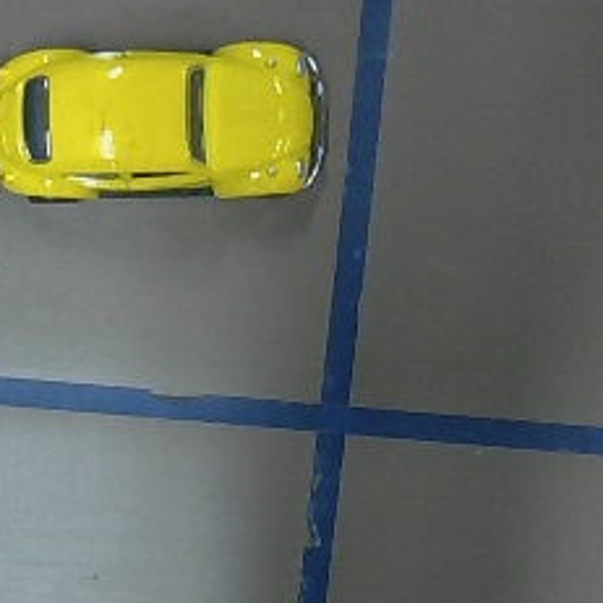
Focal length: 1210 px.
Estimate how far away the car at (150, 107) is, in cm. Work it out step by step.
Real size ~ 4.5 cm
Endpoints: (148, 49), (154, 195)
Size in pixels = sqrt((154 - 148)**2 + (195 - 49)**2) = 146 px
Distance from the camera = focal length * real size / size in pixels = 1210 * 4.5 / 146 = 37.3 cm
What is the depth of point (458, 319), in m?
0.417
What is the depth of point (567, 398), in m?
0.421
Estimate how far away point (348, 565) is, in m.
0.434
